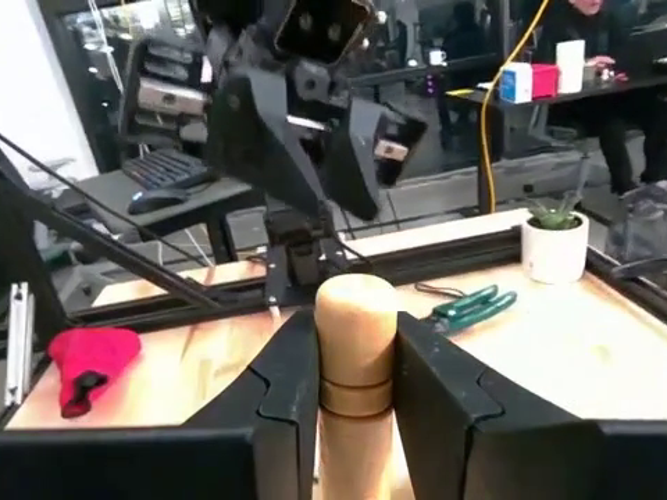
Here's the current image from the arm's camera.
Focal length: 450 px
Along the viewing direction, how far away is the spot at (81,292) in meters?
2.56 metres
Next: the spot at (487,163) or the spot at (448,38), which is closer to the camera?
the spot at (487,163)
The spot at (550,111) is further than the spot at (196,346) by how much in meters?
2.25 metres
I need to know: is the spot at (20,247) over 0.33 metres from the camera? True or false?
true
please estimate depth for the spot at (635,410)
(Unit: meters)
0.39 metres
